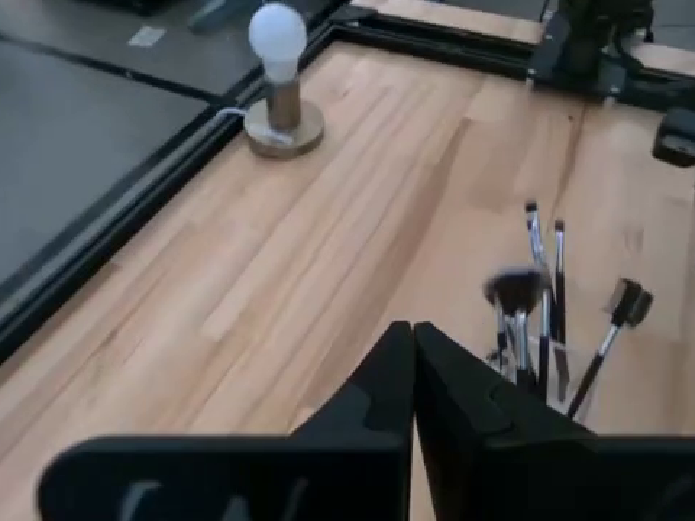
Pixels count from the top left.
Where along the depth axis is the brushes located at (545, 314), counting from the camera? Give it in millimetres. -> 306
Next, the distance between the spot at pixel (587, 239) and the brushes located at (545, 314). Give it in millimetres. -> 205
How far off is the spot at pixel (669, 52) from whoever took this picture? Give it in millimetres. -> 680
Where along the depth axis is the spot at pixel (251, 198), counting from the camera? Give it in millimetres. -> 527
